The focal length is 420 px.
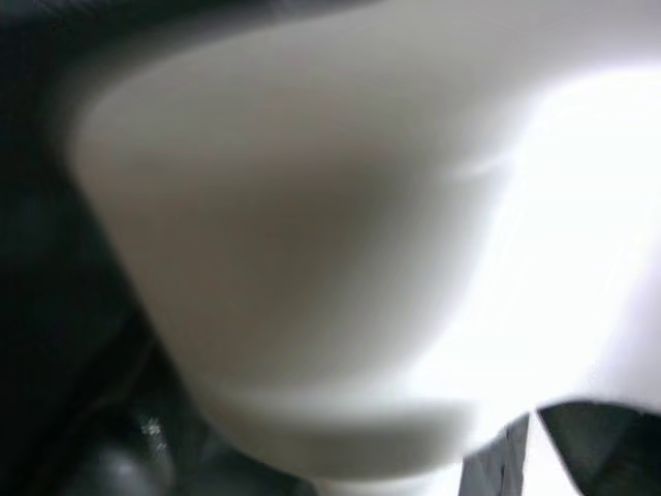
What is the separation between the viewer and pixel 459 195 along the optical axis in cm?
9.4

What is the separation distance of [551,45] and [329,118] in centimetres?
5.5

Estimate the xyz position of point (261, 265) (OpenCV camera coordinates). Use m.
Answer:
(-0.015, 0.003, 0.088)

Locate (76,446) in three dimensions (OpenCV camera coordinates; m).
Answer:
(-0.042, 0.032, 0.069)

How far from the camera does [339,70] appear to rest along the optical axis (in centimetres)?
9.2

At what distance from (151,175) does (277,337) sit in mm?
48

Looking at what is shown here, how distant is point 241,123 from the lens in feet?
0.300

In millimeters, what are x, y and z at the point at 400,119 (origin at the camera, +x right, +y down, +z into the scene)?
(15, -28, 91)

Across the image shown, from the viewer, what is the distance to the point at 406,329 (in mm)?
87

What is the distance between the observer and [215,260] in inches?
3.49

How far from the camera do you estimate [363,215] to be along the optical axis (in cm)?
8.8

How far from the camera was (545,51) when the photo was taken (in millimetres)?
96

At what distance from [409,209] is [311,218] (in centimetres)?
2.1

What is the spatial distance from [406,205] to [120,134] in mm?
75

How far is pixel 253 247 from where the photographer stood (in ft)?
0.290

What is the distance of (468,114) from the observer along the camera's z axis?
95 mm

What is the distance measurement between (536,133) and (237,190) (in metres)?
0.069
